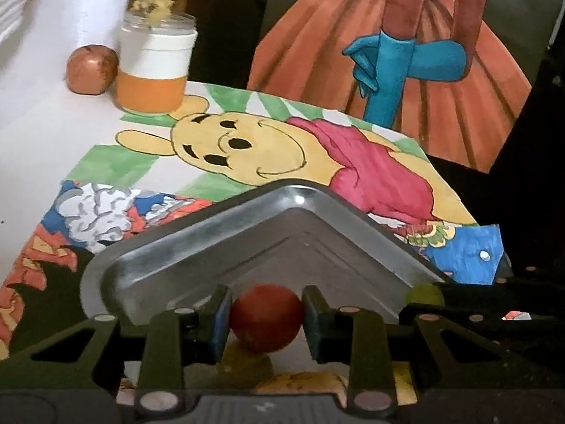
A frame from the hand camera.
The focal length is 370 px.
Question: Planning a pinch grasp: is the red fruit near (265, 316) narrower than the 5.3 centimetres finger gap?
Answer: Yes.

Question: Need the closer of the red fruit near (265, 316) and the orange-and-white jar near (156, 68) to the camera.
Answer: The red fruit.

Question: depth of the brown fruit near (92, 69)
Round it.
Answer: 36 centimetres.

